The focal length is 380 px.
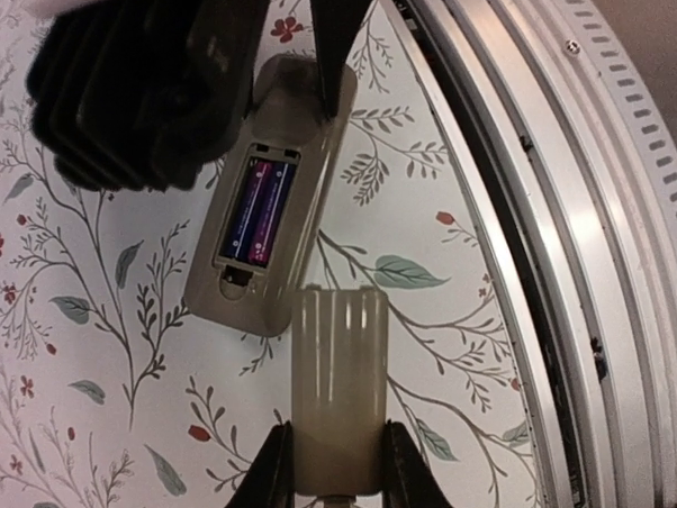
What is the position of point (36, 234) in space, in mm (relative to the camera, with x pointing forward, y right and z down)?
(180, -180, -11)

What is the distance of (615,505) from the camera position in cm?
14.8

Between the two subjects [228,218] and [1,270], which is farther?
[1,270]

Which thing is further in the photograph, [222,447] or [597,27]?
[597,27]

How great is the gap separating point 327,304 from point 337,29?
0.280ft

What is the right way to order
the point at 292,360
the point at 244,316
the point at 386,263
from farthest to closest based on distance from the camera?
the point at 386,263, the point at 244,316, the point at 292,360

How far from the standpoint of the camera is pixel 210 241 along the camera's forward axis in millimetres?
154

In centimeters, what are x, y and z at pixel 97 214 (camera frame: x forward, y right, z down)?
(18.0, -13.1, -2.1)

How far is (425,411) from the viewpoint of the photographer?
0.531 feet

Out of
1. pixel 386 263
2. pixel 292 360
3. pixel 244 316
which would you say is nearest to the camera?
pixel 292 360

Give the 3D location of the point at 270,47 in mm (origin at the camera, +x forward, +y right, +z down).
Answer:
(188, -37, -113)

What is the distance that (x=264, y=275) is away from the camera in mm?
151

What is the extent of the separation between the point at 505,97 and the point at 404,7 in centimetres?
8.1

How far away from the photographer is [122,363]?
16.9cm

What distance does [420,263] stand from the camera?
0.171m

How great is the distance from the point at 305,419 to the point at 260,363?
8.3 centimetres

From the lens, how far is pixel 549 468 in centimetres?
15.5

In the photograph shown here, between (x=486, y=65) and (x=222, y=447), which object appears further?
(x=486, y=65)

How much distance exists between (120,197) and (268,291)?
103mm

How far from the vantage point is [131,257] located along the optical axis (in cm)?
17.6

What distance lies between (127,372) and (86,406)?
3.8cm

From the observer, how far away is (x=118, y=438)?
0.164 meters
